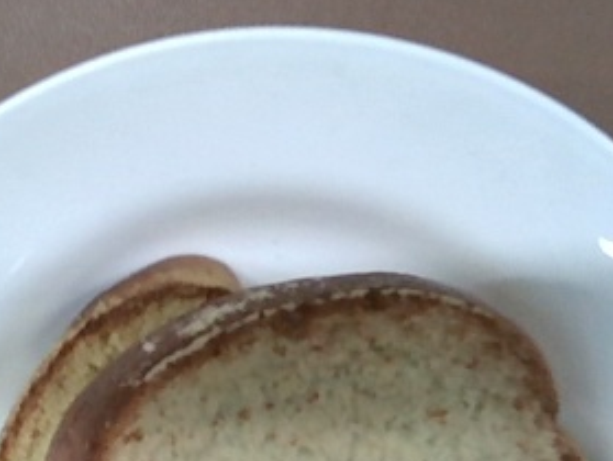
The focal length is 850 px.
The range from the camera to the plate at pixel <420, 167> is 184mm.
Comparing how far the point at <458, 442> and the point at <462, 12> are from the camera, the nearer is the point at <458, 442>.
The z-distance from the camera to the point at <570, 141> is 179mm.
The camera sees the point at <451, 139> at a depth of 181mm.
The picture puts the point at <570, 14> at a depth of 209mm.
